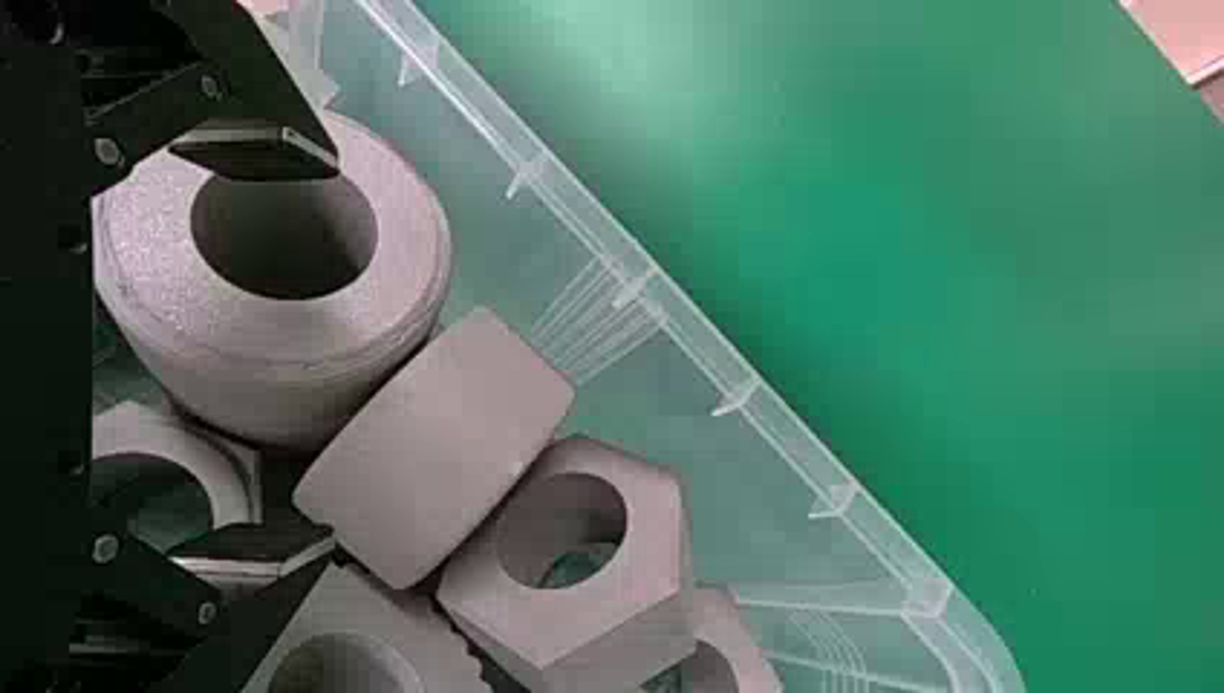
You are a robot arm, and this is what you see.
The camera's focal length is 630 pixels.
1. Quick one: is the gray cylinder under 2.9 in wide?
yes
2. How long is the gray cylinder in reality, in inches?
I'd put the gray cylinder at 3.3 in.
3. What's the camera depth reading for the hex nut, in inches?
8.4 in.
